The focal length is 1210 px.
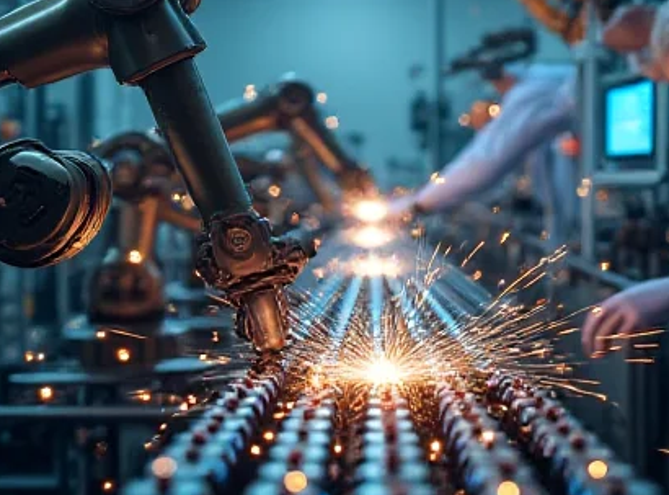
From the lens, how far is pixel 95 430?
346 cm

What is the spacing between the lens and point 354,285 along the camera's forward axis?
7.64ft

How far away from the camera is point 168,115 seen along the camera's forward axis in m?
1.20

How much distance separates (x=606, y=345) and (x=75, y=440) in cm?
198

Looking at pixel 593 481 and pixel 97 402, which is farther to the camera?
pixel 97 402

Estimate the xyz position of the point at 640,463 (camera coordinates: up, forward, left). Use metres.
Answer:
(-0.47, 2.63, -0.67)

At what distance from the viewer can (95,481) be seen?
339 centimetres

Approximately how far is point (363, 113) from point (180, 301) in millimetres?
9750

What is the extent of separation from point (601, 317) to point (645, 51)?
9.93 feet

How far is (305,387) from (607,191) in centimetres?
708

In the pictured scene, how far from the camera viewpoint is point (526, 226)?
8388 mm

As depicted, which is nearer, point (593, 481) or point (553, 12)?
point (593, 481)

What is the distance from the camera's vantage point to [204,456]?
911 millimetres

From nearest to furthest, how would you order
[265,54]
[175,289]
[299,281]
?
[299,281]
[175,289]
[265,54]

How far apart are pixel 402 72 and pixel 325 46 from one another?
98 cm

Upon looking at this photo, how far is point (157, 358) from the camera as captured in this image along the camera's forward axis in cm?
269

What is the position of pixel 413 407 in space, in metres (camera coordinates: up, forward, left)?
(-0.17, 1.28, -0.08)

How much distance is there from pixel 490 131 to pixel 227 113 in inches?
153

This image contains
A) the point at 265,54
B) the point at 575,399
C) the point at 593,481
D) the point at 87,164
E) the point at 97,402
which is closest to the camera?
the point at 593,481

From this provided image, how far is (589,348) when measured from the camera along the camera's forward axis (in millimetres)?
2301

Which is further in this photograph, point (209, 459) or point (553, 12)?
point (553, 12)

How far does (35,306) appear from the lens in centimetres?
796

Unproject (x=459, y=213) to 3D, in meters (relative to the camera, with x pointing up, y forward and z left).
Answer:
(0.25, 8.97, -0.93)
